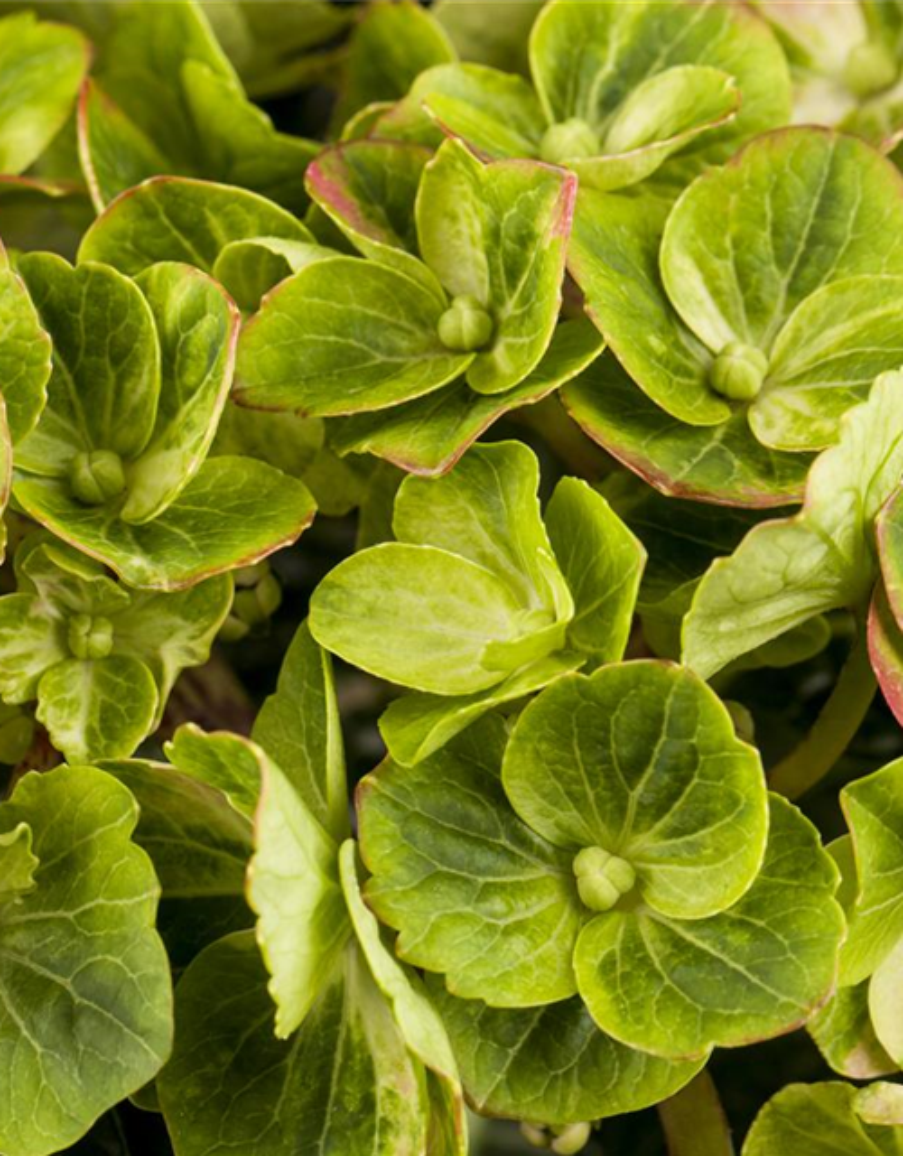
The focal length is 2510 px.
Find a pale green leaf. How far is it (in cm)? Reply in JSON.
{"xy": [470, 876], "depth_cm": 20.5}
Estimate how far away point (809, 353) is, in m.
0.22
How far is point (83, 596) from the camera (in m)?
0.22
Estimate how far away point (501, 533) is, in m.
0.21
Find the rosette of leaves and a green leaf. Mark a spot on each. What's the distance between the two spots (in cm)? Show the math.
Rosette of leaves: at (609, 867), depth ≈ 20.5 cm
Green leaf: at (186, 526), depth ≈ 21.8 cm
Gap across the image ≈ 4.6 cm
Depth gap = 21.8 - 20.5 = 1.3 cm
Distance = sqrt(gap across the image^2 + depth gap^2) = sqrt(4.6^2 + 1.3^2) = 4.8 cm
